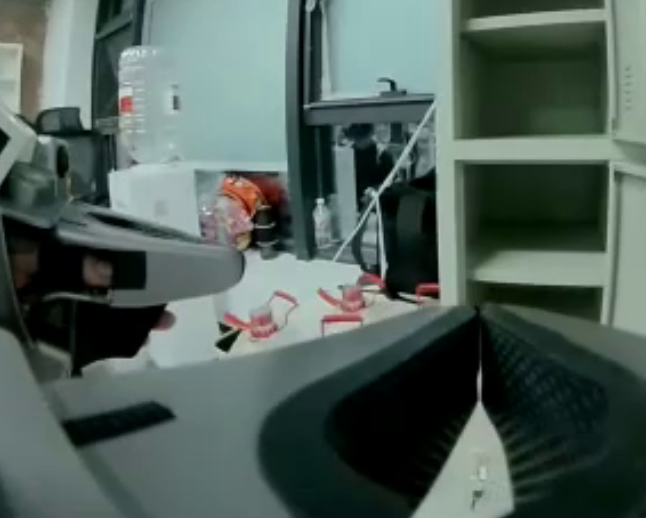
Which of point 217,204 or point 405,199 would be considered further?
point 217,204

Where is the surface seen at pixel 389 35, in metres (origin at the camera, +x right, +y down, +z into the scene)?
(0.207, -0.885, 1.199)

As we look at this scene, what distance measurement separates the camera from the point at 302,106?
1.485 metres

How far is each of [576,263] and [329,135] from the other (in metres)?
1.293

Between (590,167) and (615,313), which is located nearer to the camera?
(615,313)

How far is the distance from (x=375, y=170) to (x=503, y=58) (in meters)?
0.872

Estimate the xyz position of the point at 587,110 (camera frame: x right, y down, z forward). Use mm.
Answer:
(617, -330, 603)

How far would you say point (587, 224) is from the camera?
2.211 feet

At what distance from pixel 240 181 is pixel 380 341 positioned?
192.3cm

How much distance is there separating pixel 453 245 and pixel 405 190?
55.0 cm

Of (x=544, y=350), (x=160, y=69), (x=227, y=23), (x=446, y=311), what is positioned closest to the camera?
(x=544, y=350)

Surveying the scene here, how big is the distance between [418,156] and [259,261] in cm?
93.2

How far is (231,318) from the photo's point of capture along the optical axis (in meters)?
0.982

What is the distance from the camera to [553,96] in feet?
2.113

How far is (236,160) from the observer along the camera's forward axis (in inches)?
78.45

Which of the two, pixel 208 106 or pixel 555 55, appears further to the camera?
pixel 208 106

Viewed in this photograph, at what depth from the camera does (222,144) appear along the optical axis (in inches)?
80.18

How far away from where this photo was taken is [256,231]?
6.010 feet

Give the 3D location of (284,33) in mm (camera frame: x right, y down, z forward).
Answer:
(-266, -1039, 1512)

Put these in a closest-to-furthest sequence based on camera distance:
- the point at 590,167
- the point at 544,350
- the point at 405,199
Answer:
the point at 544,350
the point at 590,167
the point at 405,199

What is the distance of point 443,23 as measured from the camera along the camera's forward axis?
41.8cm

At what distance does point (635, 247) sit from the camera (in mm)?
324

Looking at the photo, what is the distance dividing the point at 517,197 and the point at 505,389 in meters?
0.852
